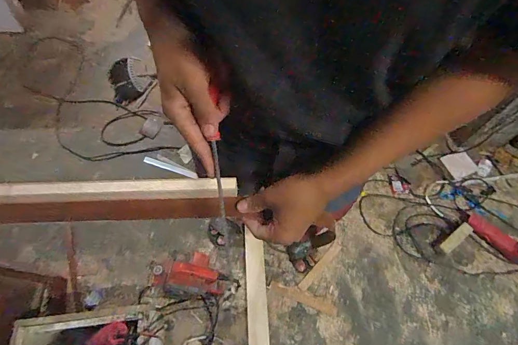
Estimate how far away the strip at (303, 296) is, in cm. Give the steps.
Edges: (270, 283), (337, 311)
Actual size parallel to the image plane: about 27.1 cm
Size in pixels = sqrt((337 - 270)^2 + (311 - 283)^2) = 73 px
Focal length: about 320 px
Distance = focal length * actual size / size in pixels = 320 * 27.1 / 73 = 118.8 cm
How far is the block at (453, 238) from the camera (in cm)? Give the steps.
Edges: (442, 251), (469, 225)
Actual size parallel to the image plane: about 15.6 cm
Size in pixels = sqrt((469 - 442)^2 + (251 - 225)^2) = 37 px
Distance = focal length * actual size / size in pixels = 320 * 15.6 / 37 = 134.9 cm
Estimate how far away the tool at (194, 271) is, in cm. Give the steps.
Edges: (151, 267), (238, 281)
Actual size parallel to the image plane: about 32.5 cm
Size in pixels = sqrt((238 - 151)^2 + (281 - 267)^2) = 88 px
Distance = focal length * actual size / size in pixels = 320 * 32.5 / 88 = 118.2 cm
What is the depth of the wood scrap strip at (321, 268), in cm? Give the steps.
Edges: (338, 243), (301, 290)
Actual size parallel to the image plane: about 23.6 cm
Size in pixels = sqrt((338 - 301)^2 + (290 - 243)^2) = 60 px
Distance = focal length * actual size / size in pixels = 320 * 23.6 / 60 = 125.9 cm
